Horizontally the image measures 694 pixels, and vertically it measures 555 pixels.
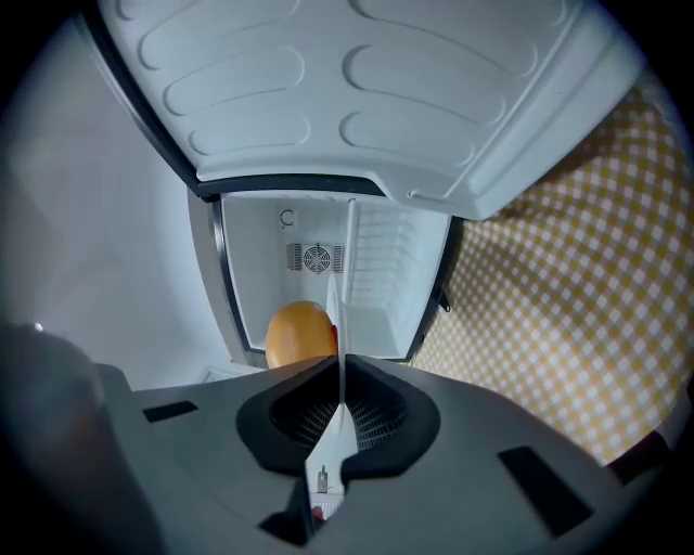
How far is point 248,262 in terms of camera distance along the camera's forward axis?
339 millimetres

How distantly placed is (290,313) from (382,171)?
0.181m

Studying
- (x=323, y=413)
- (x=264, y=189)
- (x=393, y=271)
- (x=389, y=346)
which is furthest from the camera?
(x=393, y=271)

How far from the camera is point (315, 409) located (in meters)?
0.077

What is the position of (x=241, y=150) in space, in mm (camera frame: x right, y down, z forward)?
(-124, -147, 147)

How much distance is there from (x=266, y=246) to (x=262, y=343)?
10.19 inches

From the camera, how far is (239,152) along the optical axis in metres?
0.149

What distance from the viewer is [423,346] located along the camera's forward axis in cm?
40.1

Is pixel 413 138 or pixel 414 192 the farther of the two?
pixel 414 192

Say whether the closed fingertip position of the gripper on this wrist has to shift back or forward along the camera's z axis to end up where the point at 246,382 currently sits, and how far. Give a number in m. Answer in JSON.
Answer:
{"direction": "back", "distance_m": 0.047}

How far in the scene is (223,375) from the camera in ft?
4.491

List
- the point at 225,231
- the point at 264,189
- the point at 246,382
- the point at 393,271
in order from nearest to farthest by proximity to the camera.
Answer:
1. the point at 246,382
2. the point at 264,189
3. the point at 225,231
4. the point at 393,271

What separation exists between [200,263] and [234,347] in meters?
1.070

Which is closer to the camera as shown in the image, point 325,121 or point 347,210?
point 325,121

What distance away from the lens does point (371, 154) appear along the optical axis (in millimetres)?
156

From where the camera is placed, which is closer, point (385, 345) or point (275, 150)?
point (275, 150)

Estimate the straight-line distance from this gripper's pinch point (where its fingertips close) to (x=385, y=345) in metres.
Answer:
0.364

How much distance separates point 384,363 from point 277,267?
1.569 ft

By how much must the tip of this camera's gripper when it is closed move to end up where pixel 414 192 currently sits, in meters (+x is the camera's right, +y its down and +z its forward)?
(0.088, -0.150, 0.068)

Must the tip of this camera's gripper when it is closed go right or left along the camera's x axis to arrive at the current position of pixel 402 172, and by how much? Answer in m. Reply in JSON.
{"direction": "right", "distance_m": 0.072}

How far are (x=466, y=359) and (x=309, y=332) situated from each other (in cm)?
30.4

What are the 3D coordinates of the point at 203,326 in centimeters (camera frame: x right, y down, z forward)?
(-149.7, 55.5, 136.1)

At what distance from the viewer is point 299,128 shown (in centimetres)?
13.0

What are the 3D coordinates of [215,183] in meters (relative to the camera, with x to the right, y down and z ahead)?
(-0.189, -0.131, 0.183)

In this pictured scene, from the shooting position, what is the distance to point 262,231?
15.02 inches

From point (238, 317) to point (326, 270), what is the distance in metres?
0.288

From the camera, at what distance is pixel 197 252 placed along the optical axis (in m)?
1.049
